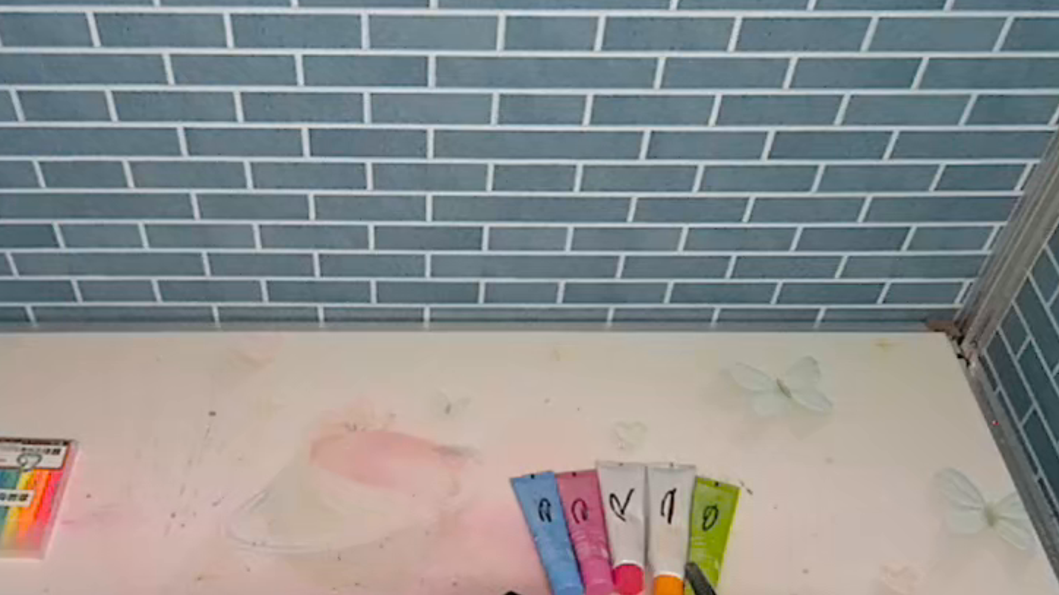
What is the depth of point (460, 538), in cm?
105.5
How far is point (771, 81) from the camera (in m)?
1.031
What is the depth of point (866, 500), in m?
1.090
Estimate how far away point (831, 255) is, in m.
1.201
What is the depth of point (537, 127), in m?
1.067
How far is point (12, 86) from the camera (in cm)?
103.2
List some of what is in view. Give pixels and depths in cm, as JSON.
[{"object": "rainbow highlighter pen pack", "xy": [9, 503], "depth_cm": 106.6}, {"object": "blue toothpaste tube", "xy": [540, 496], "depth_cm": 107.2}, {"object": "white pink-capped toothpaste tube", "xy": [622, 484], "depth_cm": 108.3}, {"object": "magenta toothpaste tube", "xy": [581, 489], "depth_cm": 108.7}, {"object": "white orange-capped toothpaste tube", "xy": [670, 487], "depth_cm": 107.4}]
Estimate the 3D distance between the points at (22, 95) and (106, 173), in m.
0.109
